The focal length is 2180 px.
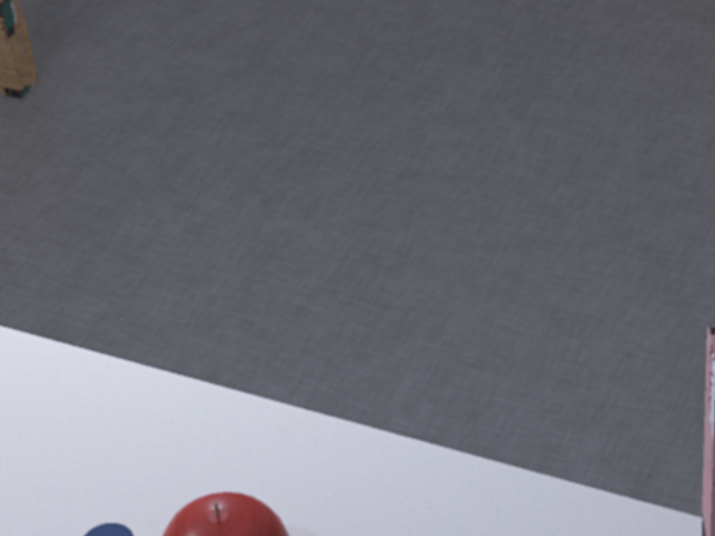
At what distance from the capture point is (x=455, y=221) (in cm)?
286.9

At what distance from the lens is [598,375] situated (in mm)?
2620

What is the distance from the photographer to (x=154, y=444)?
1.42 metres

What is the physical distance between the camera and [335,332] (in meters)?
2.72

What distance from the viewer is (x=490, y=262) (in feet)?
9.18

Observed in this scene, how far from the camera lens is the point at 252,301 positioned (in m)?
2.78

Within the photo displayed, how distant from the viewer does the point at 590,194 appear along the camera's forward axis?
288.9 cm

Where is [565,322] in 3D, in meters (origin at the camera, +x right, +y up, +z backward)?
(0.258, -0.067, -2.699)

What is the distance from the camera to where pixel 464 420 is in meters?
2.58

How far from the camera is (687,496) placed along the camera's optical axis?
2.46 m
